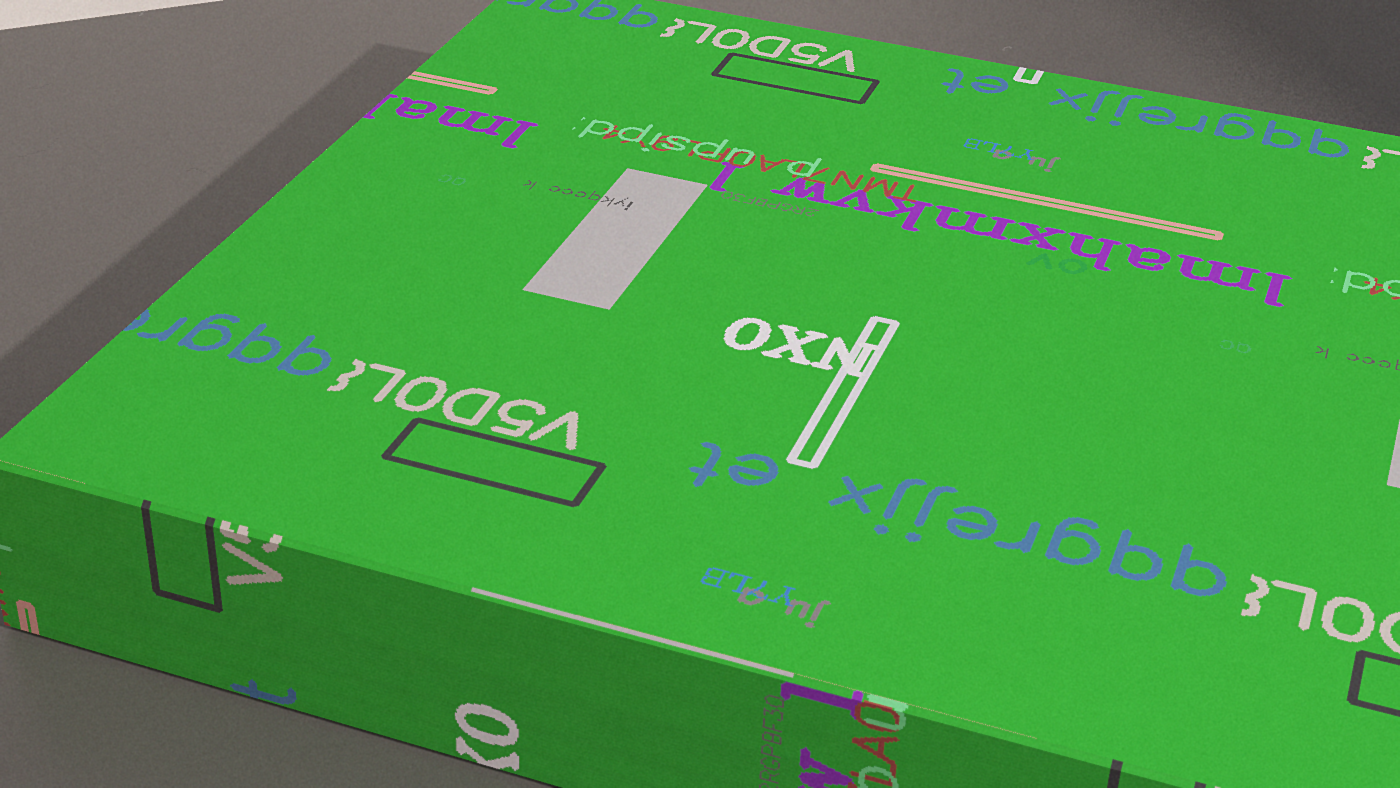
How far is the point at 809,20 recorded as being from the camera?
50.0 centimetres

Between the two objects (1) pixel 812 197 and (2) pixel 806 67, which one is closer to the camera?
(1) pixel 812 197

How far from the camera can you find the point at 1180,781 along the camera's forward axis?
0.841 ft

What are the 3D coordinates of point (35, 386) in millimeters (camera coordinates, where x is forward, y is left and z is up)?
(370, 111, 1)

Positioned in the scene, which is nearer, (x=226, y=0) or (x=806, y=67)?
(x=806, y=67)

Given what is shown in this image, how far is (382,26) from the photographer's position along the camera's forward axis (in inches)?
19.33

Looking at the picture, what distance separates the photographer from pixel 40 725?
0.991 ft

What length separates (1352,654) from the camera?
0.276m

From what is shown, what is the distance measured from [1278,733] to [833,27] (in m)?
0.267

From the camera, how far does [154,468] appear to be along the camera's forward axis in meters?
0.301

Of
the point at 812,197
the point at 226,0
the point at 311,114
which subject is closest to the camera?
the point at 812,197

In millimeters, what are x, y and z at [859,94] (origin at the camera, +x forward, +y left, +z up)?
(402, -29, 54)

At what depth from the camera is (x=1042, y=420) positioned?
0.316 meters

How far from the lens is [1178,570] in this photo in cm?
28.9

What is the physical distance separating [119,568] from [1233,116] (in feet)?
0.699

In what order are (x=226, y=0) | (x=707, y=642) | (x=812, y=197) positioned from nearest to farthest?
(x=707, y=642) < (x=812, y=197) < (x=226, y=0)

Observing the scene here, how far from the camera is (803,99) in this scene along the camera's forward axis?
0.399 meters

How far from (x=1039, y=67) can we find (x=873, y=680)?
24.5 centimetres

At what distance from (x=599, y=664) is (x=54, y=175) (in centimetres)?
20.3

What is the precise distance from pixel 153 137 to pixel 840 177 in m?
0.151

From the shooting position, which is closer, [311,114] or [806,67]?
[806,67]

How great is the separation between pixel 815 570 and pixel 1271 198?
13.2 centimetres

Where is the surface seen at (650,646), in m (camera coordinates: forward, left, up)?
(0.275, 0.006, -0.031)
